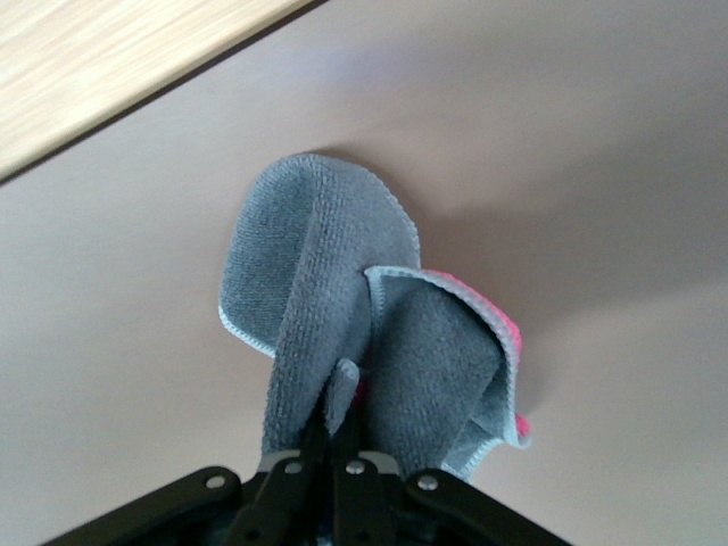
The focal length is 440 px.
### What's the distance to the cloth at x=340, y=296 from the camera position?
[A] 6.5 cm
[B] 1.4 cm
[C] 3.0 cm
[D] 14.4 cm
[D] 14.4 cm

### Where along the depth axis is the spot at pixel x=104, y=247, counting from the camera?
[A] 95.4 cm
[B] 21.5 cm
[C] 45.3 cm
[D] 201.0 cm
[B] 21.5 cm

### is the spot at pixel x=314, y=487 more distant from the lens than the spot at pixel x=261, y=71
[A] No
[B] Yes
[A] No

### Quick one: depth of the spot at pixel x=174, y=302?
[A] 13.2 cm
[B] 22.7 cm
[C] 39.1 cm
[B] 22.7 cm

### Is the camera closer to the spot at pixel x=126, y=275 than to the spot at pixel x=636, y=143?
[A] No
[B] Yes
[A] No

